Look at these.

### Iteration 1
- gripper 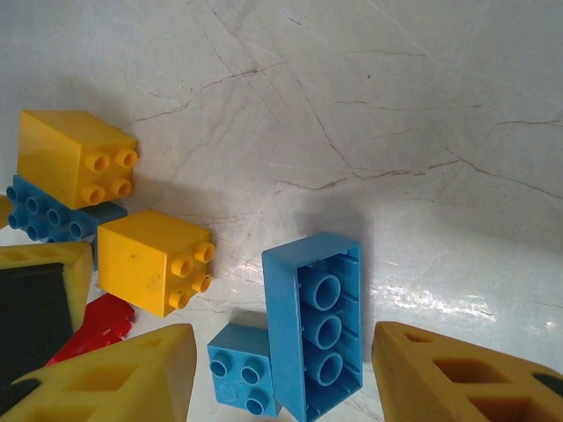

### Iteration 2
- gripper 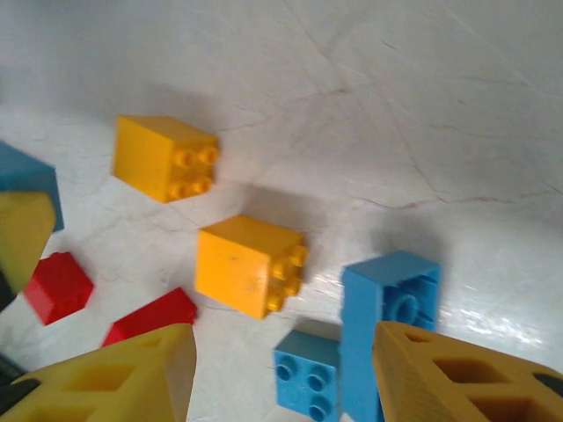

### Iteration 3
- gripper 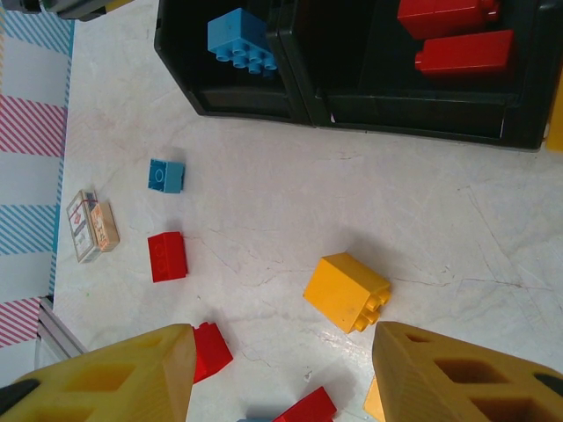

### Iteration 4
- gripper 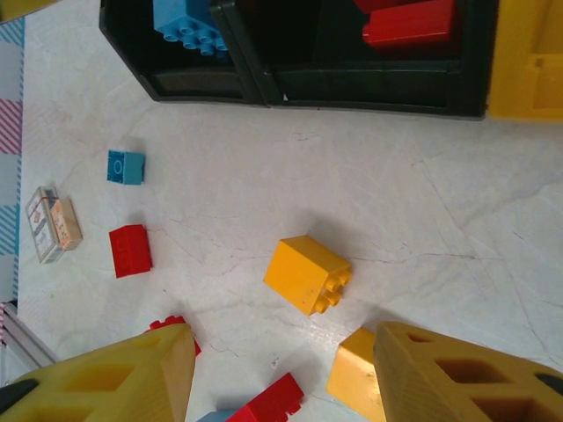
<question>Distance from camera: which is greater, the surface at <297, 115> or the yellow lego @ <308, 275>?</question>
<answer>surface at <297, 115></answer>
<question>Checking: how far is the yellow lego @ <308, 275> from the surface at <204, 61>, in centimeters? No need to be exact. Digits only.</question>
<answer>20</answer>
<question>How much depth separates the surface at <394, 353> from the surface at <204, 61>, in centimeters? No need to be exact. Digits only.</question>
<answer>21</answer>
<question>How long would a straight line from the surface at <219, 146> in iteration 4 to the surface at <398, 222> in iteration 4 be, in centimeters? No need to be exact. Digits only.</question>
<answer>16</answer>
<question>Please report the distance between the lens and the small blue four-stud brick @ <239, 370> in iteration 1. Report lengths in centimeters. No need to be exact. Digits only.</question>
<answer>15</answer>
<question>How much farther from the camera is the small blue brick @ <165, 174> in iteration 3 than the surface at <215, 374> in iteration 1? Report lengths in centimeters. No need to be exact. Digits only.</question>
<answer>19</answer>
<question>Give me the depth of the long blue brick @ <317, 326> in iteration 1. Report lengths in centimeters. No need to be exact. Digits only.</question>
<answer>12</answer>
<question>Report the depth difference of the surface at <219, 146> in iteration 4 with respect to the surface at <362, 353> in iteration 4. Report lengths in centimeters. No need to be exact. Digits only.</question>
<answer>10</answer>
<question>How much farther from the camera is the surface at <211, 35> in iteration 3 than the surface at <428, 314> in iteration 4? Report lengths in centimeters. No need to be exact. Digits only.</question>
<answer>4</answer>
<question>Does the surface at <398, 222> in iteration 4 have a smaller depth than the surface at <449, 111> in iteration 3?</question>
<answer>no</answer>
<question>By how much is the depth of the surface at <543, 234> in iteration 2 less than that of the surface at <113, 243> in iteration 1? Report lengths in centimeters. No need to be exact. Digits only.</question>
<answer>3</answer>
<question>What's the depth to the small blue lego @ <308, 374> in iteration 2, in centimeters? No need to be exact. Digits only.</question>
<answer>15</answer>
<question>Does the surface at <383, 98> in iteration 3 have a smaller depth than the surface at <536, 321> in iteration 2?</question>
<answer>no</answer>
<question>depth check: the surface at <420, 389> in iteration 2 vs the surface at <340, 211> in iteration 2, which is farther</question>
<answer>surface at <340, 211> in iteration 2</answer>
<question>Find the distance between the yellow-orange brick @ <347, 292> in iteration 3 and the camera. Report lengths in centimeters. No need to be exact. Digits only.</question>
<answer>21</answer>
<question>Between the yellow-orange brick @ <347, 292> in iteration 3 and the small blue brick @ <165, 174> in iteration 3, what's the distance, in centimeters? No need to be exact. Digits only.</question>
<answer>22</answer>
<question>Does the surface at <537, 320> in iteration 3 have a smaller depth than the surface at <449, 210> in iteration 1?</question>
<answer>no</answer>
